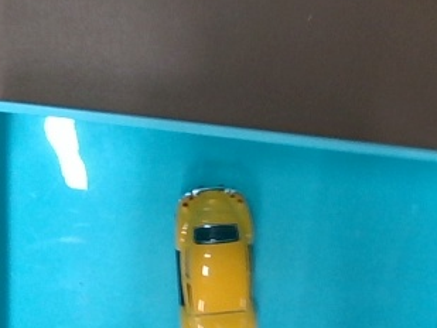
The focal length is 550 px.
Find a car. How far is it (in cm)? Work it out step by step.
Position in the image: (217, 272)
Edge pixels: (178, 272), (252, 268)
Span in the image = sqrt((252 - 178)^2 + (272 - 268)^2) = 74 px
Actual span: about 4.3 cm
Distance = focal length * actual span / span in the image = 550 * 4.3 / 74 = 32.0 cm
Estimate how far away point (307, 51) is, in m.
0.329
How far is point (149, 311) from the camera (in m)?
0.352
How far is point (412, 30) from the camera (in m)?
0.340
